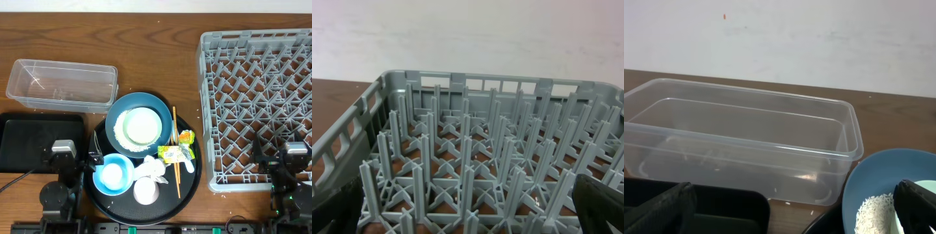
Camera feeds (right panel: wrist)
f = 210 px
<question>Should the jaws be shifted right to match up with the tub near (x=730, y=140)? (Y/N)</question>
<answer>N</answer>
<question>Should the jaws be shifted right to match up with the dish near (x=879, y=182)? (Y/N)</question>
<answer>Y</answer>
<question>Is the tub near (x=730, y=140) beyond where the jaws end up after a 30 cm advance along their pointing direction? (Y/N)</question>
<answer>N</answer>
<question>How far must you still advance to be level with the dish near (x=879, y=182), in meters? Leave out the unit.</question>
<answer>0.136</answer>
